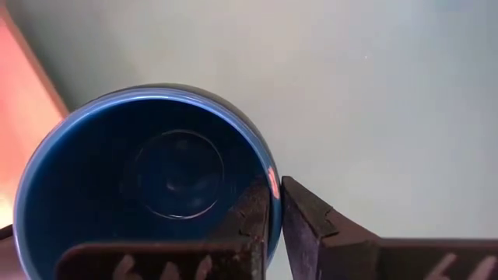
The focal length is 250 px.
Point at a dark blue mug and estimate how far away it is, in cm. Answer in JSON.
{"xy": [141, 170], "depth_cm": 14.1}
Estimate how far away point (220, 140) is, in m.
0.143
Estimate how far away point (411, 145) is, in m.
0.229
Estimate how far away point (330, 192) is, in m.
0.232
